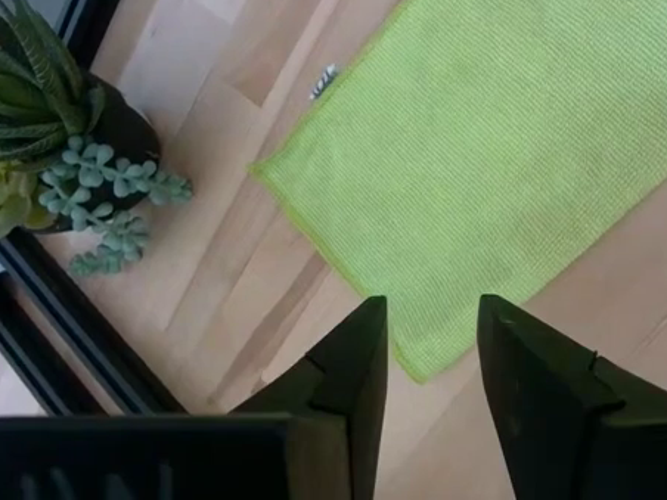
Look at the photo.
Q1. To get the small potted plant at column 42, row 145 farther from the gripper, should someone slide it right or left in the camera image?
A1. left

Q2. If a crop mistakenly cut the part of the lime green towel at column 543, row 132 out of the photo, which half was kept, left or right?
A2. left

